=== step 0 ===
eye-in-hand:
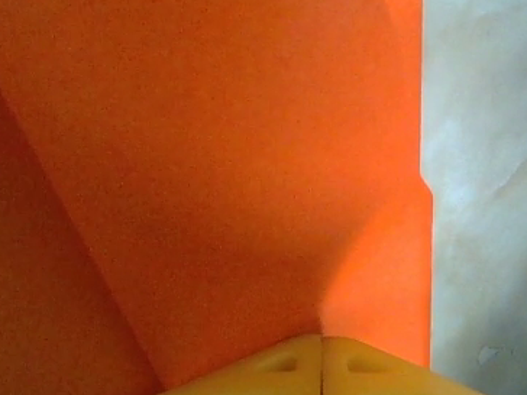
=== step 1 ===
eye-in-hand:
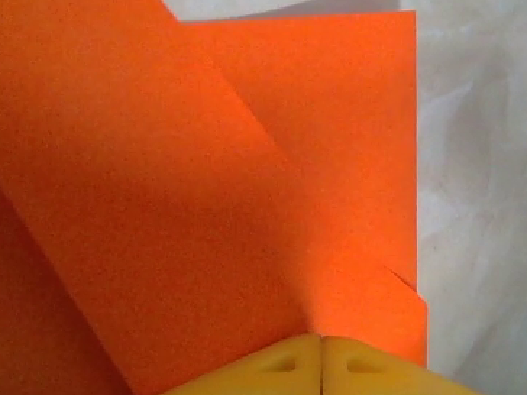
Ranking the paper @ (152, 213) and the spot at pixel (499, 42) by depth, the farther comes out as the spot at pixel (499, 42).
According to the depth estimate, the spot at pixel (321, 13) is 9 cm from the camera.
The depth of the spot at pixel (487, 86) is 12 cm.
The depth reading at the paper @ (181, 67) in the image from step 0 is 6 cm.
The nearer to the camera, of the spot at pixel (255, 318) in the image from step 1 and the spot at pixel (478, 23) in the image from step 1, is the spot at pixel (255, 318) in the image from step 1.
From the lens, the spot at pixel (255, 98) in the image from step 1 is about 8 cm away.
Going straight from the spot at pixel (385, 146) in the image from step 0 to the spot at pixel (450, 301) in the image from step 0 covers 5 cm.
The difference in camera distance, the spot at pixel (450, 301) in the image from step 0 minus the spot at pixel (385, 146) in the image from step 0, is 3 cm.
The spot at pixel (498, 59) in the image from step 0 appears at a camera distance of 10 cm.
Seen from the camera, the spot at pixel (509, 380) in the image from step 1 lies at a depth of 16 cm.
